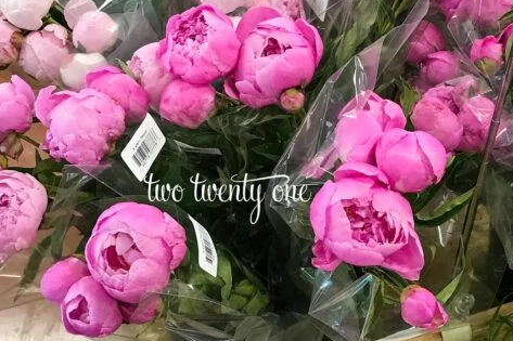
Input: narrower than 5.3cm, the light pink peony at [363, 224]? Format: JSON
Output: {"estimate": false}
